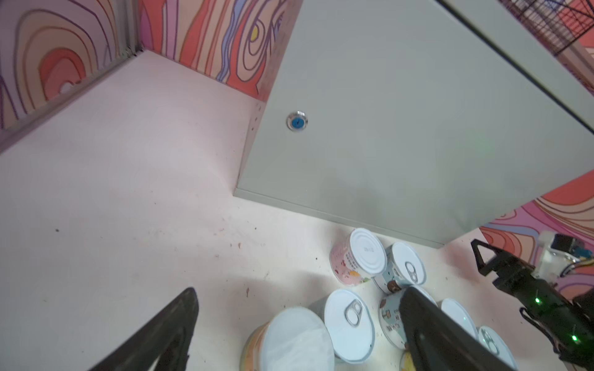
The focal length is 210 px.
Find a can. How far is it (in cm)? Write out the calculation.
Position in the image: (357, 255)
Edges: (334, 274), (380, 242)
Size in the image = √((380 - 334)² + (274 - 242)²) = 56 px
True size ≈ 9.6 cm
Distance from the camera = focal length · true size / size in the image = 210 · 9.6 / 56 = 36.0 cm
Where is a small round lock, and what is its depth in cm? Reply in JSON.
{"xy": [295, 119], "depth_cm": 25.8}
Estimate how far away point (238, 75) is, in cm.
57.7
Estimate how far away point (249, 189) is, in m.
0.355
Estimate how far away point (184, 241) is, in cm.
28.7
